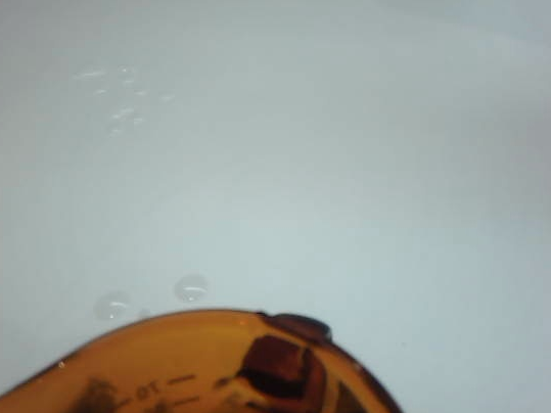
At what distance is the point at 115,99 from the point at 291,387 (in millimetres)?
187

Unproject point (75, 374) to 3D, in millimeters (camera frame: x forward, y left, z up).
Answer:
(71, 31, -26)

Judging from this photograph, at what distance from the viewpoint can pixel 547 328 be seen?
13.3 cm

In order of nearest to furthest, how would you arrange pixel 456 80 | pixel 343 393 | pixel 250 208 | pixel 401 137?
pixel 343 393 < pixel 250 208 < pixel 401 137 < pixel 456 80

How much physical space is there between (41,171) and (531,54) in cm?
23.1

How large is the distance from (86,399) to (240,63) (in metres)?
0.198

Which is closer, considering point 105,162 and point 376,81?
point 105,162

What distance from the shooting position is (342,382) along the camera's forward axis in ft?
0.238

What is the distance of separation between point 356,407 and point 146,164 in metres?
0.145

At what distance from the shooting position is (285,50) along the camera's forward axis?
0.245m

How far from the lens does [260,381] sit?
0.077 m

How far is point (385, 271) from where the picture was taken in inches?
5.89

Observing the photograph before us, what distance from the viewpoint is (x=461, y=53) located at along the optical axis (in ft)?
0.760

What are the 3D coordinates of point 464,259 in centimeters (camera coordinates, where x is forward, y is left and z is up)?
(15.1, -6.1, -1.7)

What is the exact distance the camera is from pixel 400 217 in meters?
0.164

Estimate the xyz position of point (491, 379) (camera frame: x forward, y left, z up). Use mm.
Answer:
(125, -57, -46)

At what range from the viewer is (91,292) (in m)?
0.151

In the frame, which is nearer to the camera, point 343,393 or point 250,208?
point 343,393

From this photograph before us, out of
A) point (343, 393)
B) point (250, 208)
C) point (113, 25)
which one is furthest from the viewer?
point (113, 25)

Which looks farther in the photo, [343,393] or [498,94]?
[498,94]

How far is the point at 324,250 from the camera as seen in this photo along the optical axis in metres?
0.157

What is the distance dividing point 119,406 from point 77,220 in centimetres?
11.4

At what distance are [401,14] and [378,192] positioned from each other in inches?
5.49
